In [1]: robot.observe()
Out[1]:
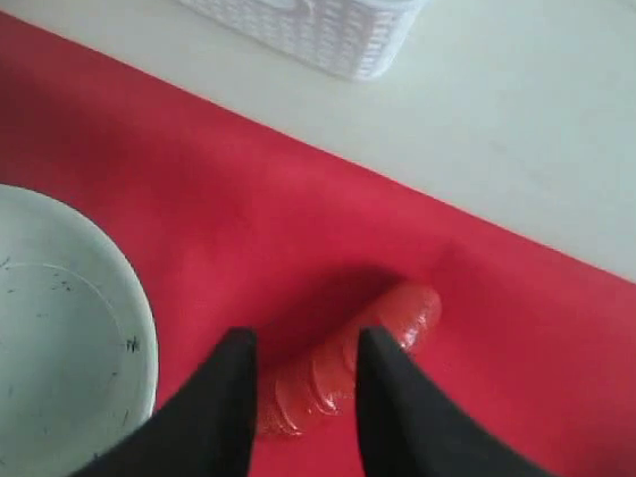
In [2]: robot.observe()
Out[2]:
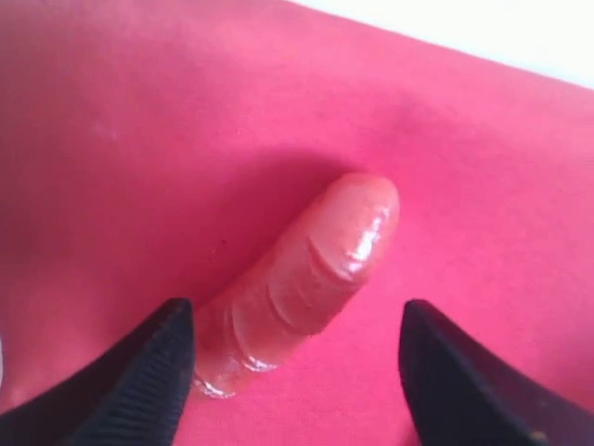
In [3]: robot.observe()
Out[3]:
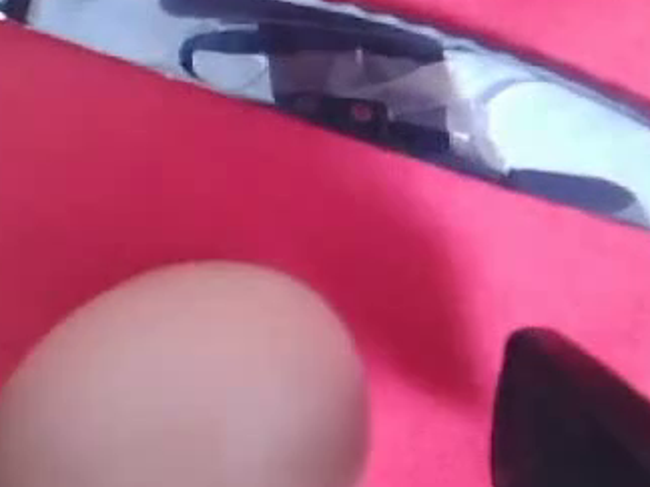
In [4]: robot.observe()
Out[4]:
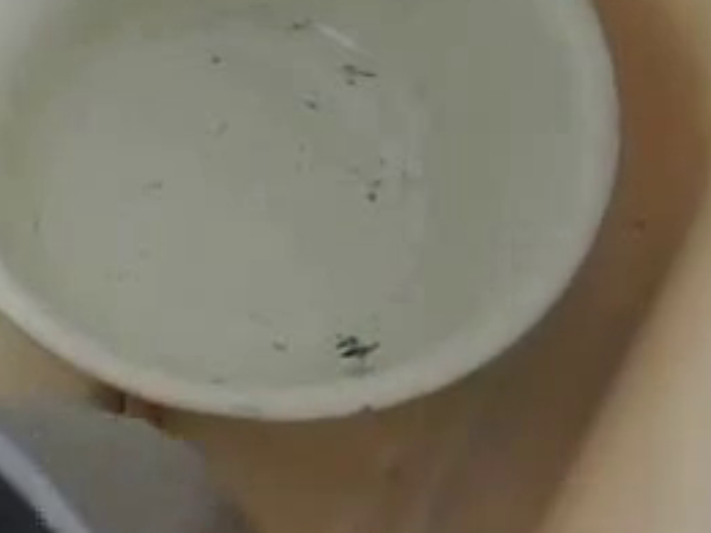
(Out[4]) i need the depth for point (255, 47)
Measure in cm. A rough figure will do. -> 29
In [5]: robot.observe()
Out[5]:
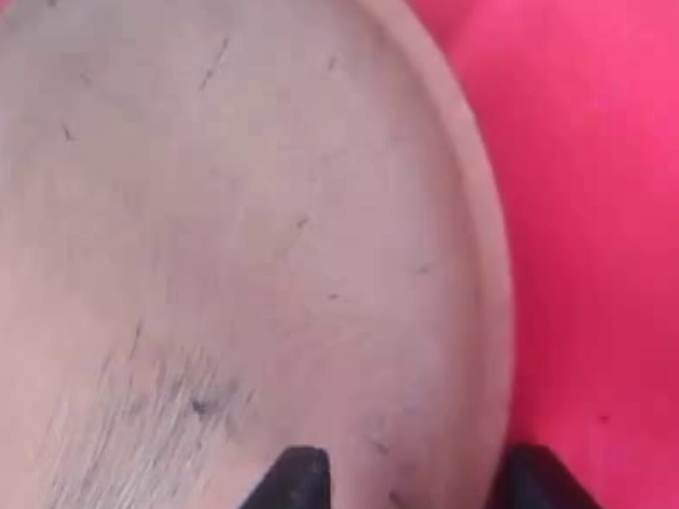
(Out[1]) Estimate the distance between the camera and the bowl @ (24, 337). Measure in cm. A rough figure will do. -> 23
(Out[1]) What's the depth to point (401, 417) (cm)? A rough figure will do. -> 8
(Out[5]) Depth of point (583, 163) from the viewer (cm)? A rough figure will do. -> 12
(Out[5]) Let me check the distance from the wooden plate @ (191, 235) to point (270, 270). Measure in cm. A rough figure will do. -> 2
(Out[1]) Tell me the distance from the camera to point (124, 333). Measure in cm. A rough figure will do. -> 23
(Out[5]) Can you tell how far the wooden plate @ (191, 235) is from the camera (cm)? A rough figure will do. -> 16
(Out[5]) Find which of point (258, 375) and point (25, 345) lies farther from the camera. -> point (25, 345)
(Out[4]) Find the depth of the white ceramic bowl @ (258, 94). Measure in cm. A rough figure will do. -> 29
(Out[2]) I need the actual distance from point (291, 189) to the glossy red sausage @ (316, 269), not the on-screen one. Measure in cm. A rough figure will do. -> 3
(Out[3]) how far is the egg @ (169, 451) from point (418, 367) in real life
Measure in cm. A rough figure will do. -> 4
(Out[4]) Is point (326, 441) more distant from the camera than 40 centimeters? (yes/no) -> No
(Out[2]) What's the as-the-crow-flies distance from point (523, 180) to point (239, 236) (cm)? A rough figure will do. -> 8
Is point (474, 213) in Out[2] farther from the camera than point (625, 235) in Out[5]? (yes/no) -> Yes
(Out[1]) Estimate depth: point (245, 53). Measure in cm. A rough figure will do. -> 26
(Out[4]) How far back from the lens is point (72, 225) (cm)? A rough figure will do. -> 28
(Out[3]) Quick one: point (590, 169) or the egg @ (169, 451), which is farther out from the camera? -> point (590, 169)
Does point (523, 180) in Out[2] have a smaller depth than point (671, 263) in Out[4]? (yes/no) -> Yes
